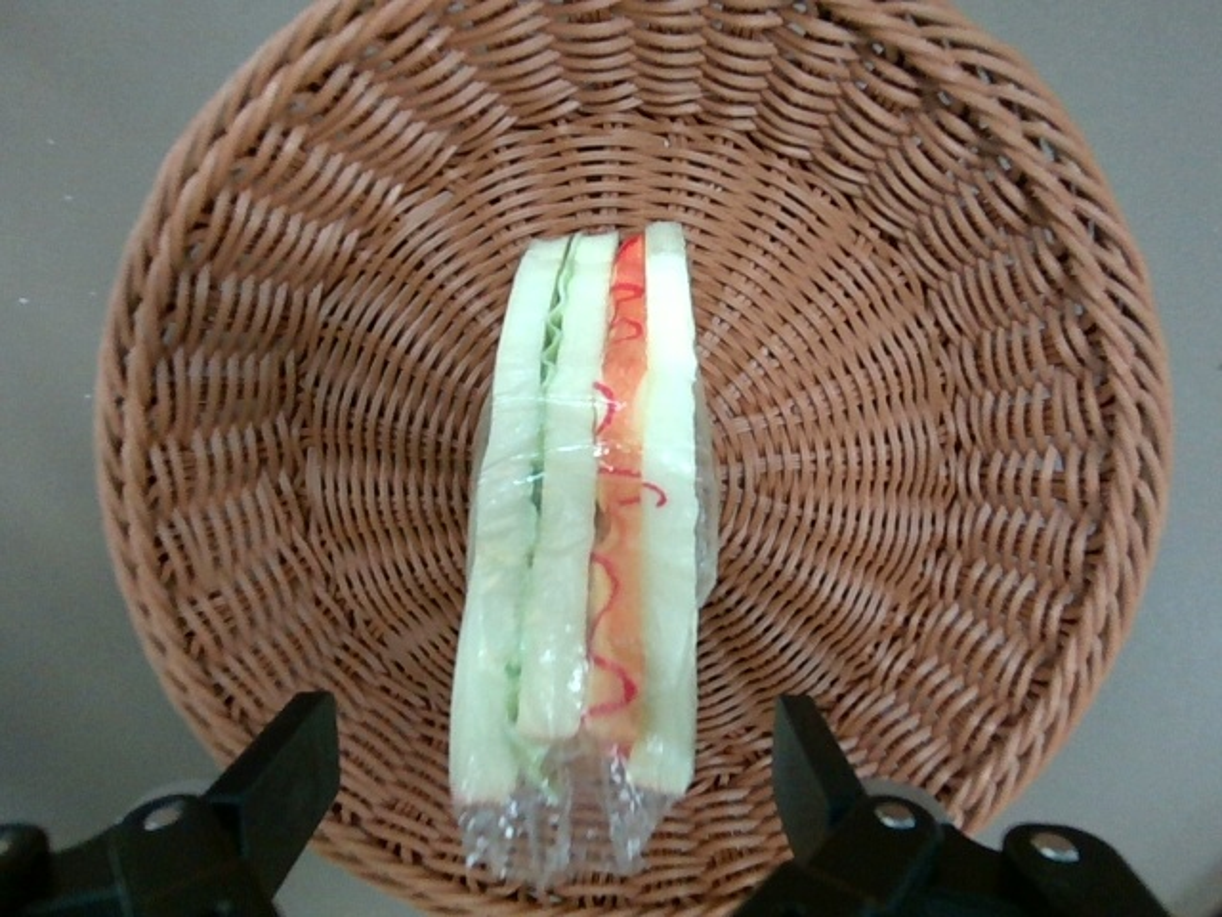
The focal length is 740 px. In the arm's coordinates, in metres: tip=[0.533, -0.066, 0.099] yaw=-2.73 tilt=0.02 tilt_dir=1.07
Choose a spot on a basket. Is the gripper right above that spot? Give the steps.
Basket: pixel (936, 363)
Going straight down, the gripper lands at: (561, 705)
Gap right in the picture ≈ 0.116 m
Gap up in the picture ≈ 0.071 m
Picture right, in the arm's axes = (cos(yaw), sin(yaw)) = (cos(-2.73), sin(-2.73)) = (-0.916, -0.400)
Picture up, in the arm's axes = (-sin(yaw), cos(yaw)) = (0.400, -0.916)
Move = gap right × picture right + gap up × picture up = 0.116 × (-0.916, -0.400) + 0.071 × (0.400, -0.916) = (-0.078, -0.111) m
Target = tip + move = (0.533, -0.066) + (-0.078, -0.111) = (0.455, -0.177) m
Length of the move = √((-0.078)² + (-0.111)²) = 0.136 m
Lined up (within 0.02 m)? 0.136 ≥ 0.02, so no
